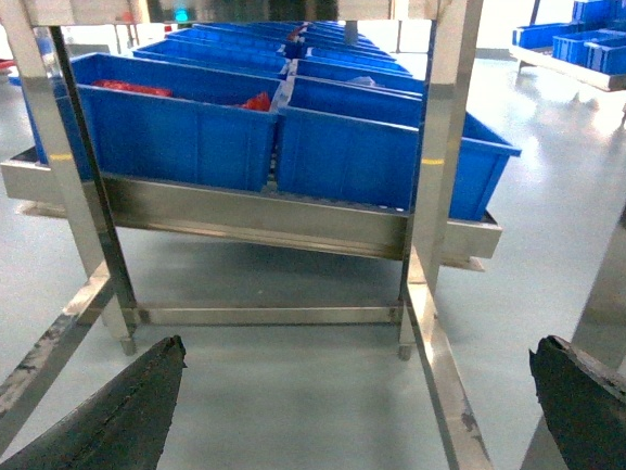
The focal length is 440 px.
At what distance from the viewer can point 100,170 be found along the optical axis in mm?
856

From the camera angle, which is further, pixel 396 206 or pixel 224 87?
pixel 224 87

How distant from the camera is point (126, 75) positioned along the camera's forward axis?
3.592ft

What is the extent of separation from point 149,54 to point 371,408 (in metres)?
1.112

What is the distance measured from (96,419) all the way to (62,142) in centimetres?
72.4

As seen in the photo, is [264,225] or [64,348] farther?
[264,225]

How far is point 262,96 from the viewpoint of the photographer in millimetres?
1089

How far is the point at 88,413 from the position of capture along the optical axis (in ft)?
0.235

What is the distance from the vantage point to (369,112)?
1156mm

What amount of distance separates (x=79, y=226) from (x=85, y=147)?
0.137m

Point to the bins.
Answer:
(178,134)

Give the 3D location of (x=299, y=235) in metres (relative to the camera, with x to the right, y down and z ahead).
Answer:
(-0.026, 0.001, 0.888)

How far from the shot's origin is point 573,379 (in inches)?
3.30

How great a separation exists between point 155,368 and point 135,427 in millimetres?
11

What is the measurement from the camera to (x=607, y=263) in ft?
0.793

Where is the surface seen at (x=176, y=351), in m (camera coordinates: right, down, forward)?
(-0.030, 0.026, 0.094)

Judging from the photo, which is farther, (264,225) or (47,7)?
(264,225)

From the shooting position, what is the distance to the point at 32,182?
83.3 centimetres
